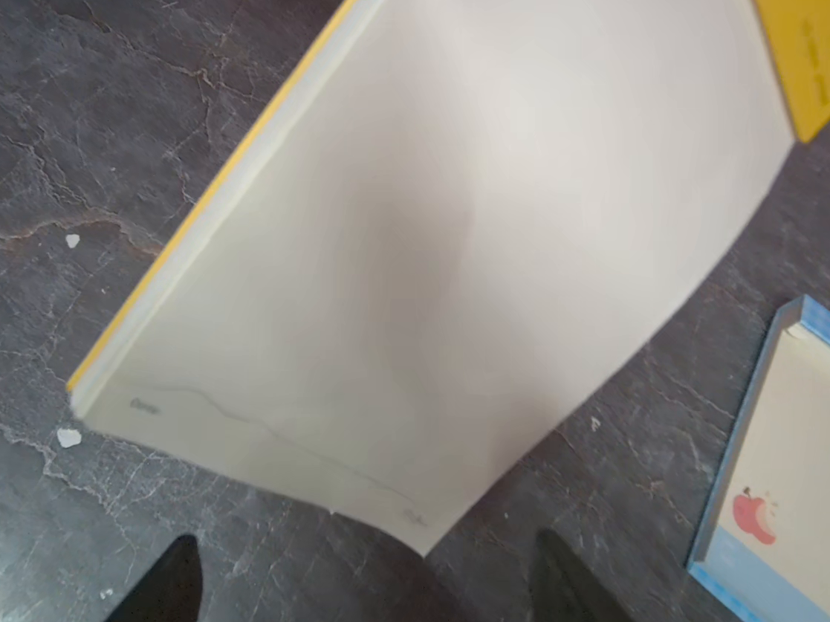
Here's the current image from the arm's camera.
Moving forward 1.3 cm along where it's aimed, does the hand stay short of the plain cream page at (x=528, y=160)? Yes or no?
Yes.
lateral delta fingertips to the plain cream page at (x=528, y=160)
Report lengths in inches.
Right by 1.1 in.
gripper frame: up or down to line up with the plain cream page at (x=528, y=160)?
Up.
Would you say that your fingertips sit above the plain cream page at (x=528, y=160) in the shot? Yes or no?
No.
